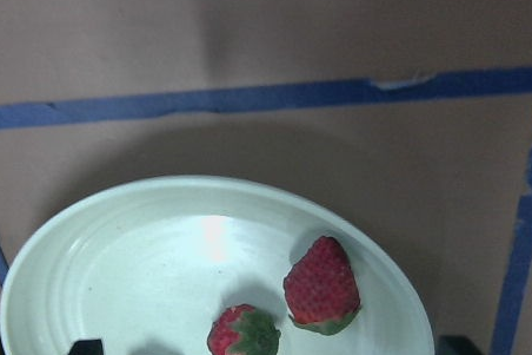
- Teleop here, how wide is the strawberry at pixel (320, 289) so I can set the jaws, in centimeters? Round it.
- about 3 cm
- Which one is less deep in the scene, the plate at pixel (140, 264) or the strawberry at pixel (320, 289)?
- the strawberry
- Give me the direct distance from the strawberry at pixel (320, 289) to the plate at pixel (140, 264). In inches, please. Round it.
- about 3 in
